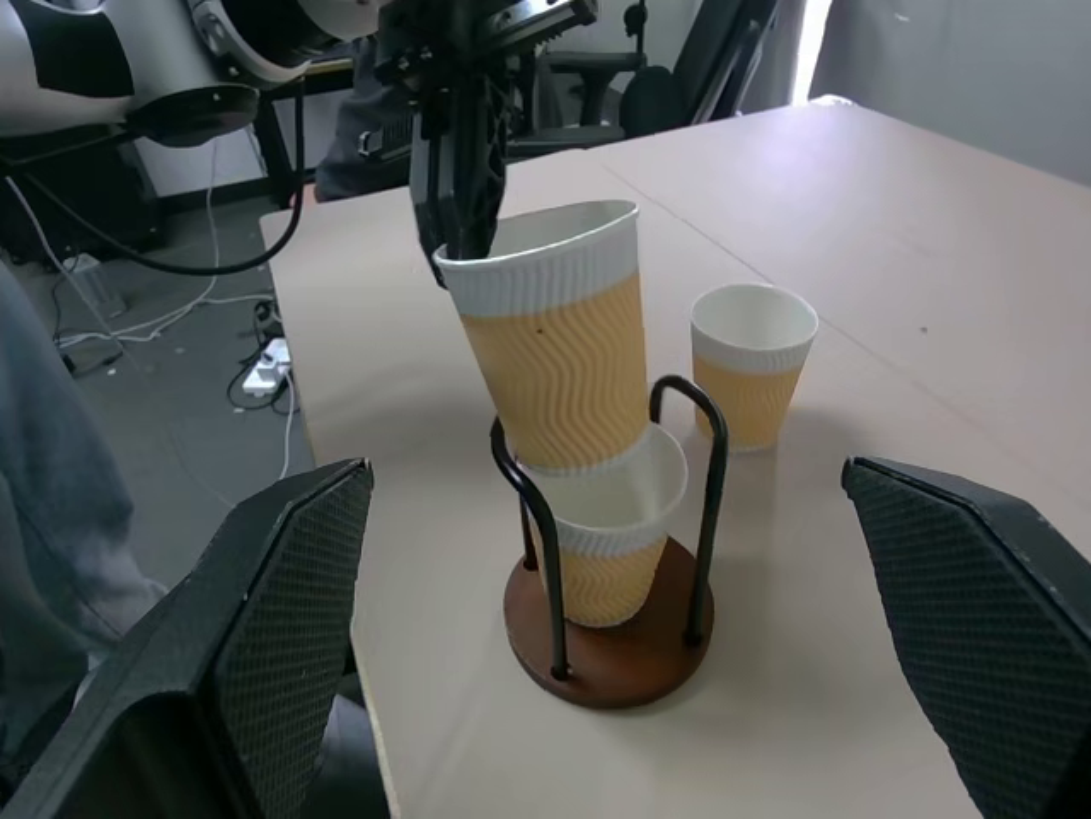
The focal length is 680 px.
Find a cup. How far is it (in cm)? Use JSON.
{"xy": [752, 331], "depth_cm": 41.1}
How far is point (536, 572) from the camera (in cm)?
34.6
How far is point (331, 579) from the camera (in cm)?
8.5
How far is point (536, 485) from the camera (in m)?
0.26
